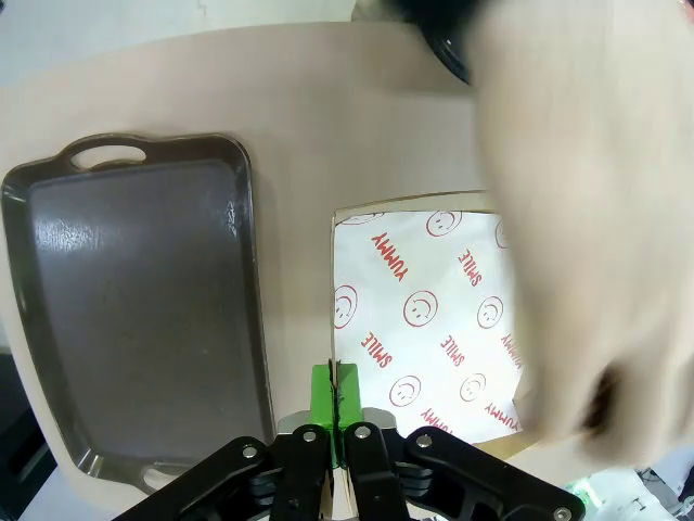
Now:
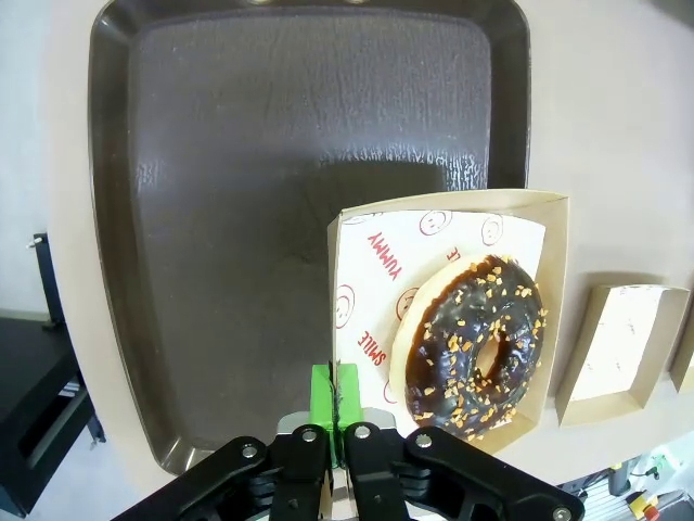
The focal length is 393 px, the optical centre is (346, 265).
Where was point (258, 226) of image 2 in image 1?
[106, 317]
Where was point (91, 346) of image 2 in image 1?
[32, 386]
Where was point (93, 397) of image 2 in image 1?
[39, 422]
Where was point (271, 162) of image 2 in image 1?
[106, 277]
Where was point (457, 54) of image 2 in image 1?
[210, 190]
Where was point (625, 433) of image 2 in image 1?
hidden
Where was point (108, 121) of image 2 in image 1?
[19, 251]
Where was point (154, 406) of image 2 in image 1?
[69, 427]
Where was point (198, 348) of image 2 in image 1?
[89, 391]
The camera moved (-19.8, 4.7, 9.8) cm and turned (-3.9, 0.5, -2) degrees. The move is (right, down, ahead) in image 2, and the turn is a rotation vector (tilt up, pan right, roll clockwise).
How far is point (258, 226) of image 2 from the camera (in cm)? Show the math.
Match in image 1: (106, 317)
Lens distortion: too large to triangulate
Depth by eye ≈ 26.0 cm
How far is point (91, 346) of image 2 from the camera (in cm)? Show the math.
Match in image 1: (32, 386)
Lens distortion: too large to triangulate
Depth by eye ≈ 28.3 cm
